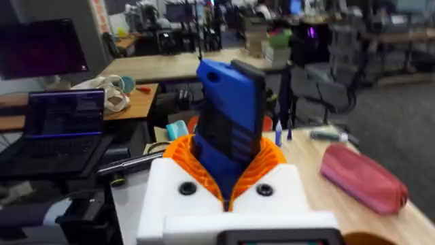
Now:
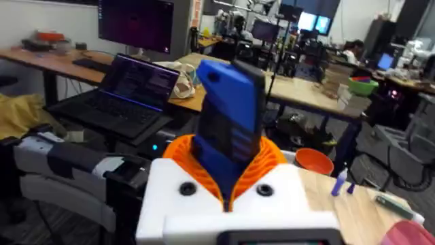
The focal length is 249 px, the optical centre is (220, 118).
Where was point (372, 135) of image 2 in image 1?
[306, 76]
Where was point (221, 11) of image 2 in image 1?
[128, 6]
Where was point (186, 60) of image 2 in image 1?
[110, 71]
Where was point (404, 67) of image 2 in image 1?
[311, 6]
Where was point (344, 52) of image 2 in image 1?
[258, 9]
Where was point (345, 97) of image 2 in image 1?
[269, 53]
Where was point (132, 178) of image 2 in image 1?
[85, 213]
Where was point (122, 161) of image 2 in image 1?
[70, 201]
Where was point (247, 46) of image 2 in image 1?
[166, 35]
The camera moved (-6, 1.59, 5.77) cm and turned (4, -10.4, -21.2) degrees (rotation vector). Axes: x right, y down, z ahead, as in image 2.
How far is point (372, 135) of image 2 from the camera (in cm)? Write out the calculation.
In image 1: (306, 76)
Lens distortion: small
With the camera's turn undone = (306, 76) rotated by (-4, 10.4, 21.2) degrees = (366, 136)
Shift in x = 366 - 372 = -6 px, too small to triangulate
Depth ≈ 351.7 cm
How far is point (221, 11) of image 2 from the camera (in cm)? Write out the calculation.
In image 1: (128, 6)
Lens distortion: small
With the camera's turn undone = (128, 6) rotated by (-4, 10.4, 21.2) degrees = (218, 13)
Shift in x = 218 - 221 = -3 px, too small to triangulate
Depth ≈ 445.1 cm
